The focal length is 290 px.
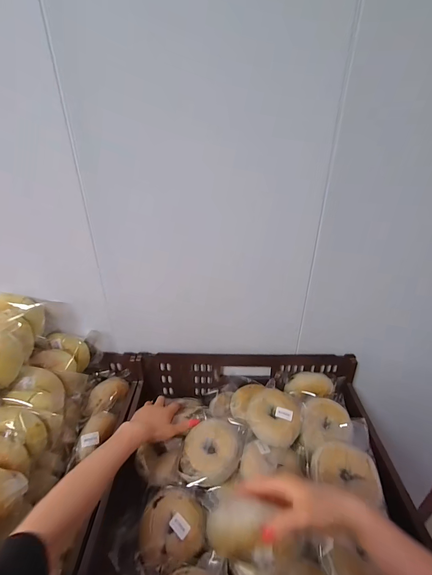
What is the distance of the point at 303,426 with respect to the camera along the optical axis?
0.55m

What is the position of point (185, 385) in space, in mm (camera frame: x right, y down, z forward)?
(-74, 240, 700)

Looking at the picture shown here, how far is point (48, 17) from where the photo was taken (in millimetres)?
363

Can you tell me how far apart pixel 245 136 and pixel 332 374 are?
1.787ft

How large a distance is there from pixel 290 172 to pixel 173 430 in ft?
1.85

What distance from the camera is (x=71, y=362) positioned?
1.803ft

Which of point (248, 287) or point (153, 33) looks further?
point (248, 287)

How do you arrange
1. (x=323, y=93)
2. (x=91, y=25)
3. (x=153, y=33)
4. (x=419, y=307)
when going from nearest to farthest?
(x=91, y=25)
(x=153, y=33)
(x=323, y=93)
(x=419, y=307)

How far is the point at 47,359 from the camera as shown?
21.26 inches

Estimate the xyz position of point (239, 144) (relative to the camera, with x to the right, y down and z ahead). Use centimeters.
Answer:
(4.8, -29.5, 59.2)

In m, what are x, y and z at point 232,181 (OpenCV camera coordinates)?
(0.035, -0.227, 0.614)

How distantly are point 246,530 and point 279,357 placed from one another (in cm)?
35.6

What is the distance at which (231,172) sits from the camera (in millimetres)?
608

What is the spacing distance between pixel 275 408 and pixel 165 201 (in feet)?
1.53

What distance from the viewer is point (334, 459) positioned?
0.47m

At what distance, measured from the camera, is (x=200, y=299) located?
0.65 metres

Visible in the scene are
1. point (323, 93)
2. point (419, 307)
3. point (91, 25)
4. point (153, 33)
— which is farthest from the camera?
point (419, 307)

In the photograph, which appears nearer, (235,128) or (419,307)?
(235,128)

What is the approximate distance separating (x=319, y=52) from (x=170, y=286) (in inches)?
20.32

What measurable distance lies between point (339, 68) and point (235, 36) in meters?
0.19

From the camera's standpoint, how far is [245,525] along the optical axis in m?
0.32

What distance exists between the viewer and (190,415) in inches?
22.99

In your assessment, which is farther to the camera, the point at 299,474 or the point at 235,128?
the point at 235,128
